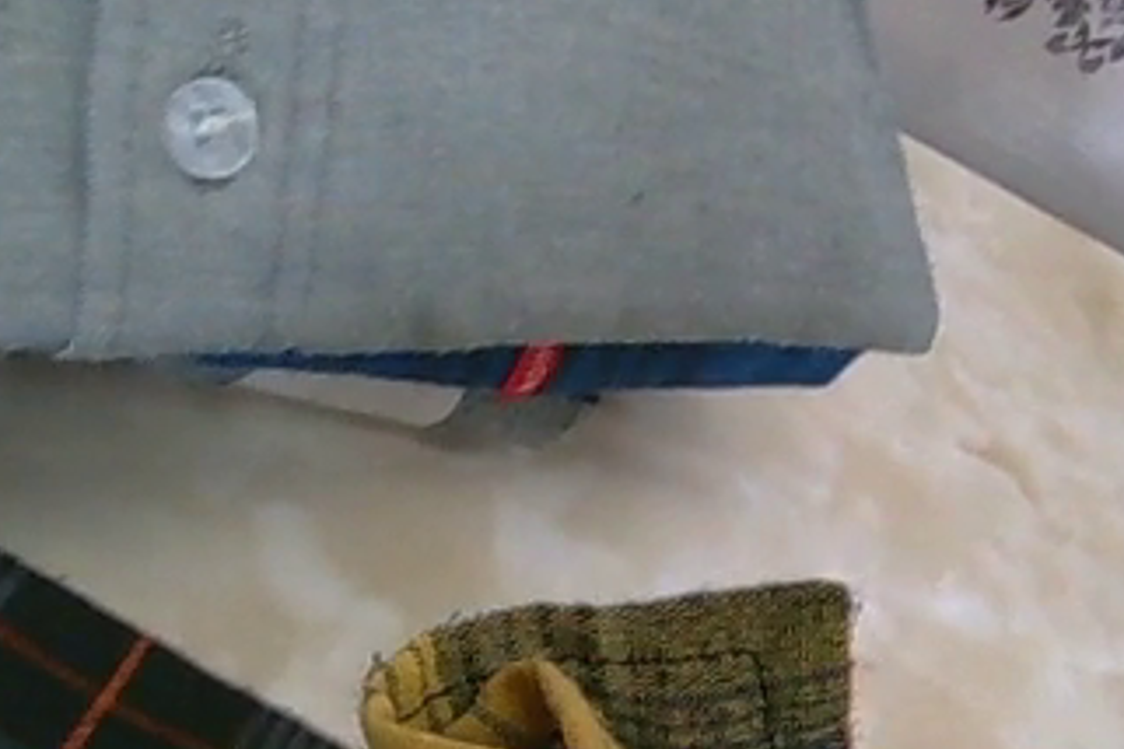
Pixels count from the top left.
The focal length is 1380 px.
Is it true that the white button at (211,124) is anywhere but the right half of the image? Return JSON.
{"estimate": "yes"}
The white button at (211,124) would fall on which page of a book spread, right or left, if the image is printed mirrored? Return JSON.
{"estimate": "right"}
